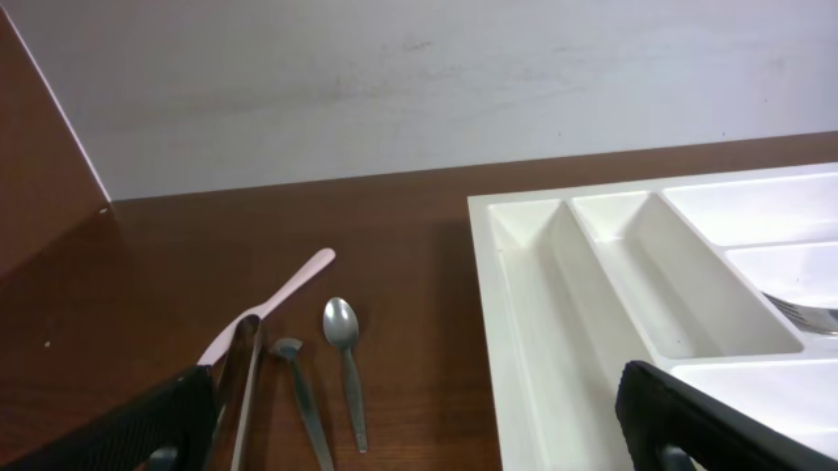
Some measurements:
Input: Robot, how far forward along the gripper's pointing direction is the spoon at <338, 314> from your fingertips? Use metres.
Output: The approach-axis offset between the TCP and the spoon at <338, 314> is 0.200 metres.
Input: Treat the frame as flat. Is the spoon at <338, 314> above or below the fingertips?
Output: In the frame, the spoon at <338, 314> is above the fingertips.
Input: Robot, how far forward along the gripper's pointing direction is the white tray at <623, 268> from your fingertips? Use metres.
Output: The approach-axis offset between the TCP and the white tray at <623, 268> is 0.258 metres.
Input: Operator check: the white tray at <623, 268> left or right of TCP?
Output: The white tray at <623, 268> lies to the gripper's right.
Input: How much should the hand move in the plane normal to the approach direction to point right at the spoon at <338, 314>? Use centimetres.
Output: To line the gripper up with the spoon at <338, 314> in its own frame, it should move 6.4 centimetres left and 12.8 centimetres down.
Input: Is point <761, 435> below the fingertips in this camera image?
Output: Yes.
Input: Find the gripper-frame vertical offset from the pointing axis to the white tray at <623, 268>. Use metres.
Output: The gripper's vertical error to the white tray at <623, 268>, expressed in its own frame, is 0.121 metres down.
